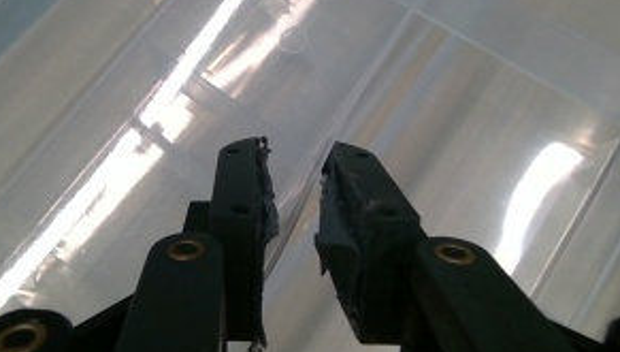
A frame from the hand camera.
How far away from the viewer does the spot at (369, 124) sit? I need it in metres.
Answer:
0.301
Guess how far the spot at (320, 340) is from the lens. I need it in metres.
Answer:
0.263
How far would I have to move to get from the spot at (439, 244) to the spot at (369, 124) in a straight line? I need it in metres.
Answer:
0.228
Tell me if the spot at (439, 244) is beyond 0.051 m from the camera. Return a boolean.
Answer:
true
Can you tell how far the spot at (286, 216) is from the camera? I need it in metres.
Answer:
0.282
